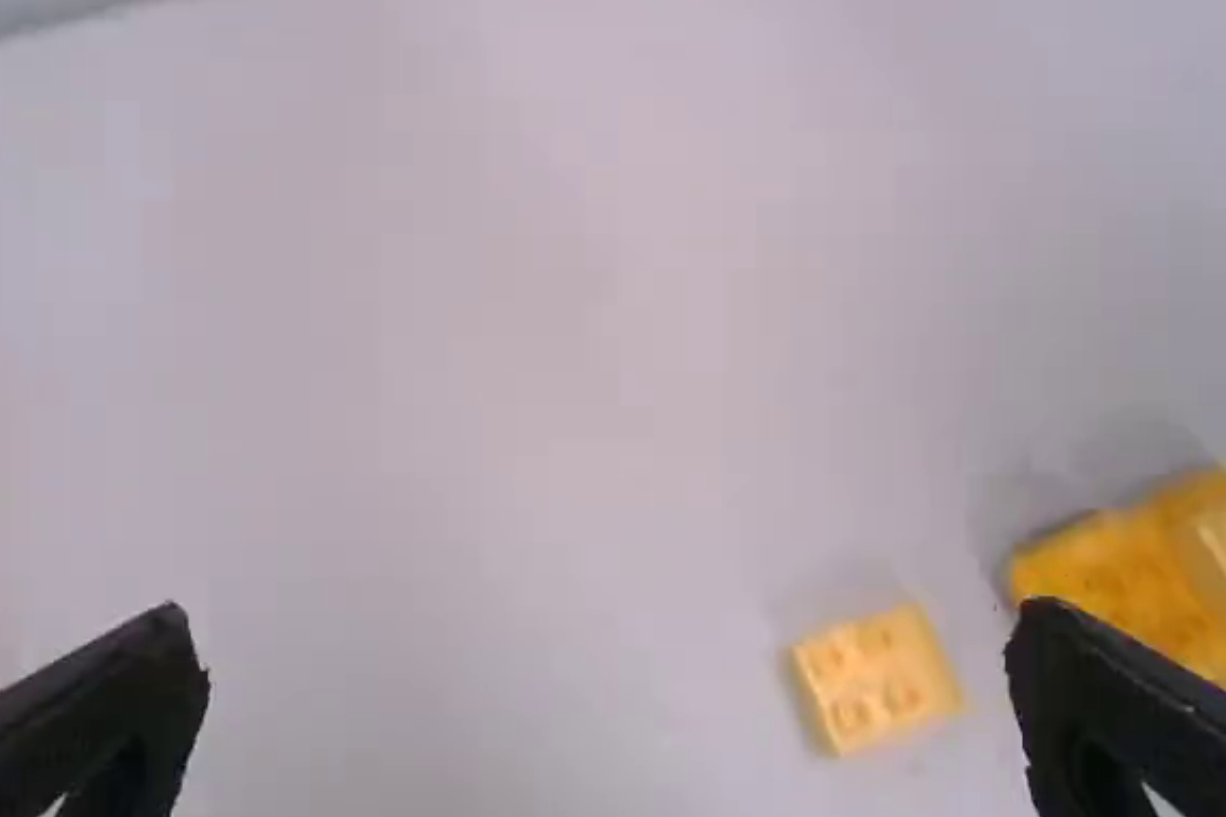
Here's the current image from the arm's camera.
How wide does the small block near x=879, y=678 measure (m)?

0.046

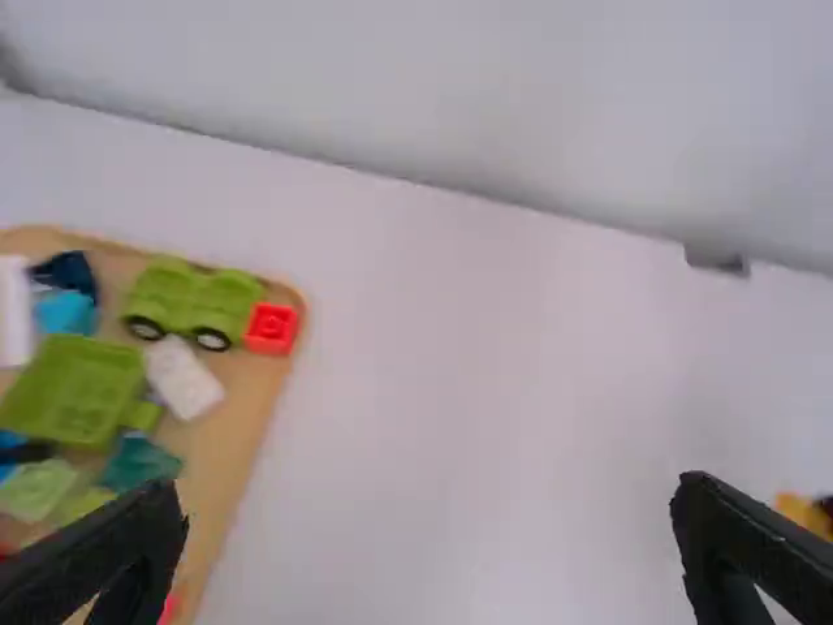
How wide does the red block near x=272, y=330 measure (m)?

0.036

